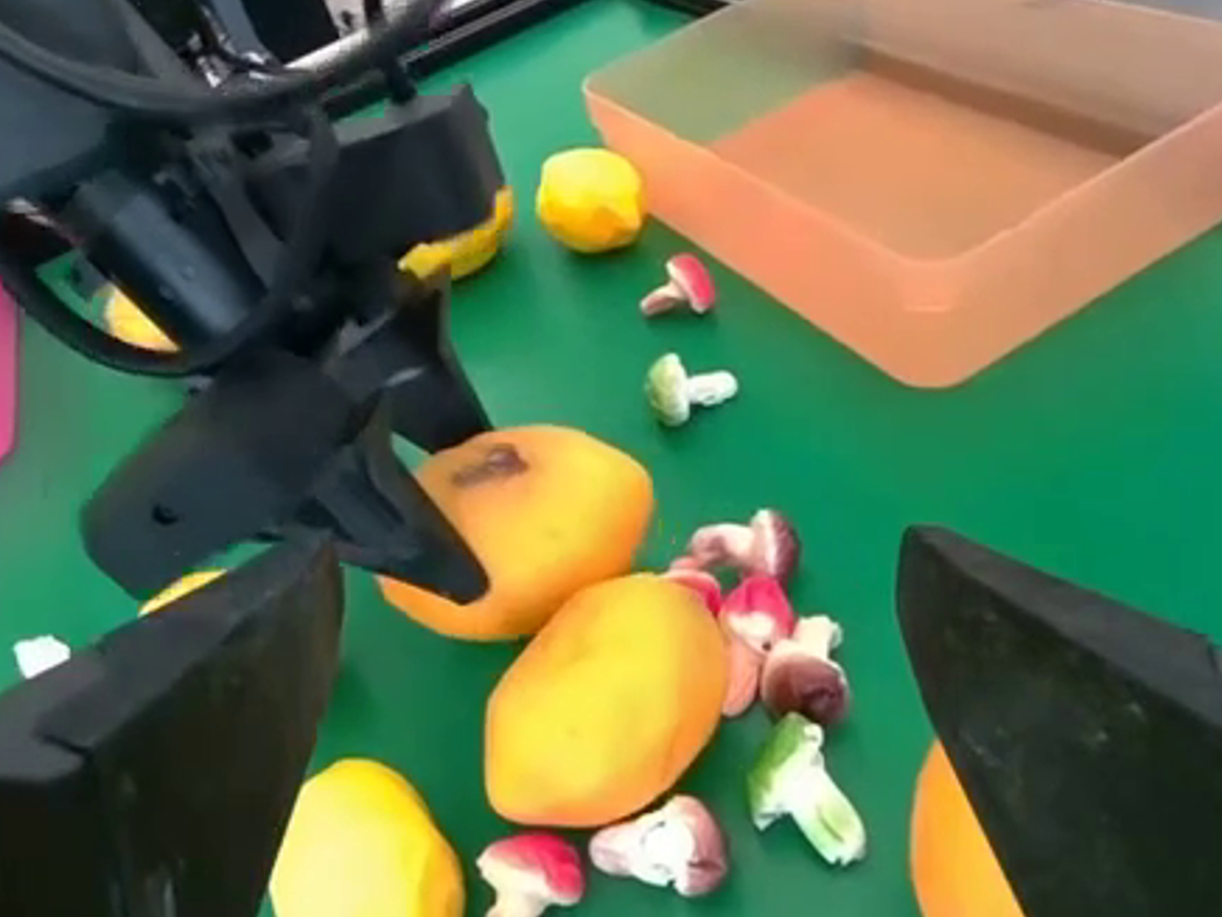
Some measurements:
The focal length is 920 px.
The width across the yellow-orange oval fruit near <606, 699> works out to 0.05 m.
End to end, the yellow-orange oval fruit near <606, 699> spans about 0.08 m.
